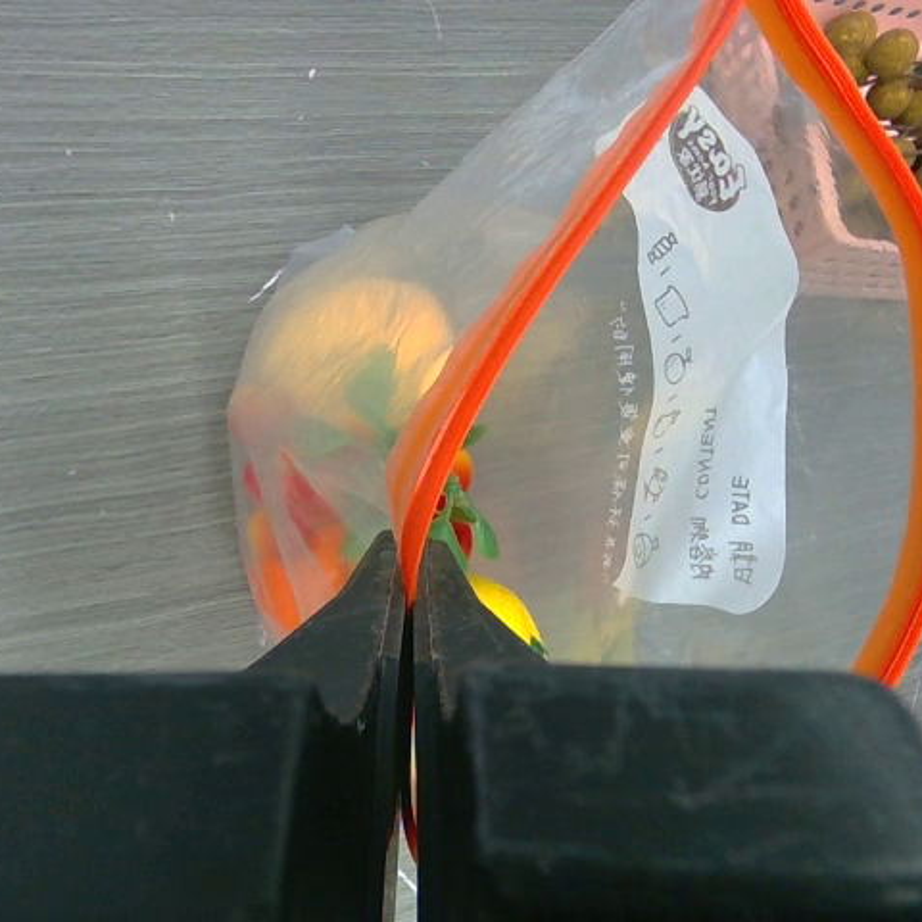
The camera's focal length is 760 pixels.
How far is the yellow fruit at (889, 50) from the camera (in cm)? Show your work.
Actual span ≈ 2.3 cm
Edge pixels: (877, 38), (910, 71)
Span in the image = √((910 - 877)² + (71 - 38)²) = 47 px
Distance from the camera = focal length × actual span / span in the image = 760 × 2.3 / 47 = 37.2 cm
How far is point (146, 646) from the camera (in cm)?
32.8
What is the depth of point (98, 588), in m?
0.327
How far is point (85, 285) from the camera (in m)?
0.347
